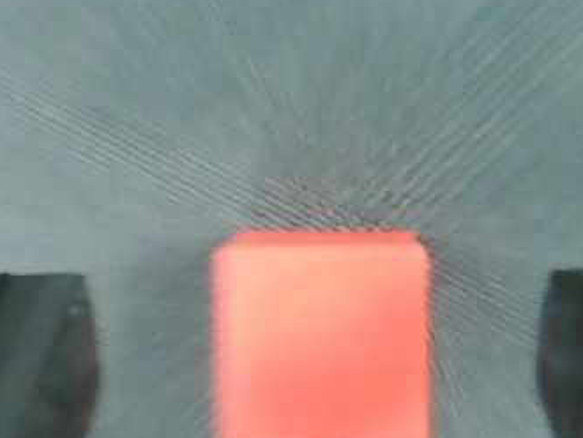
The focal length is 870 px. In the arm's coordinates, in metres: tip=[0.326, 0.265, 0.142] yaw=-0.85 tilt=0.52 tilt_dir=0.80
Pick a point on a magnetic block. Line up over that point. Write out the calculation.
Magnetic block: at (320, 313)
Going straight down, the gripper lands at: (313, 283)
Offset right in the image ≈ 0.002 m
Offset up in the image ≈ -0.006 m
Image right, in the arm's axes = (cos(yaw), sin(yaw)) = (cos(-0.85), sin(-0.85)) = (0.660, -0.751)
Image up, in the arm's axes = (-sin(yaw), cos(yaw)) = (0.751, 0.660)
Move = offset right × image right + offset up × image up = 0.002 × (0.660, -0.751) + (-0.006) × (0.751, 0.660) = (-0.003, -0.005) m
Goal = tip + move = (0.326, 0.265) + (-0.003, -0.005) = (0.323, 0.260) m
Length of the move = √((-0.003)² + (-0.005)²) = 0.006 m
Lined up to begin with (within 0.02 m)? 0.006 < 0.02, so yes
